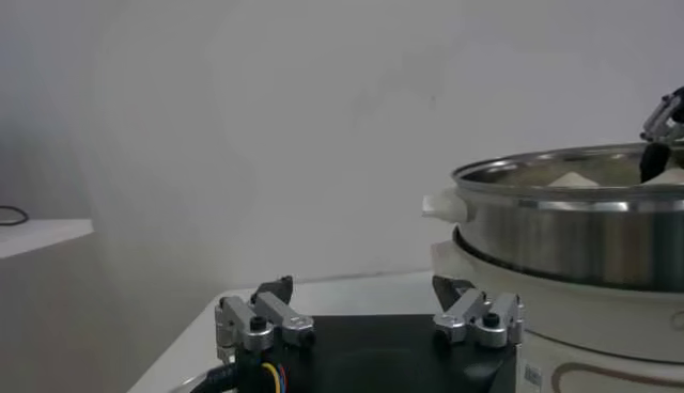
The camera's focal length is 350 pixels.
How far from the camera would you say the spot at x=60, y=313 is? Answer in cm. Looking through the camera, the spot at x=60, y=313 is about 77.6 cm away.
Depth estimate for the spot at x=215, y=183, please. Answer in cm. In this image, the depth of the spot at x=215, y=183 is roughly 69.0 cm.
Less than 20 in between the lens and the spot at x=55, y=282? no
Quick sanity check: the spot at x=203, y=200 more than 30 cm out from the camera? yes
